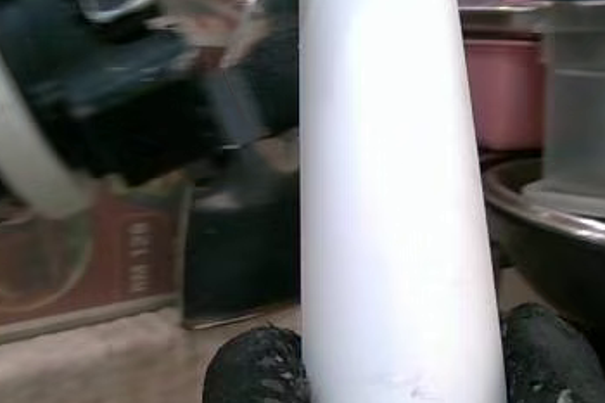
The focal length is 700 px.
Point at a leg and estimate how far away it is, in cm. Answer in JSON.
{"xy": [403, 248], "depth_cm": 8.7}
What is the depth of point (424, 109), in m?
0.09
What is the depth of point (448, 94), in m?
0.10
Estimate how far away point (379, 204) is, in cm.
8.9
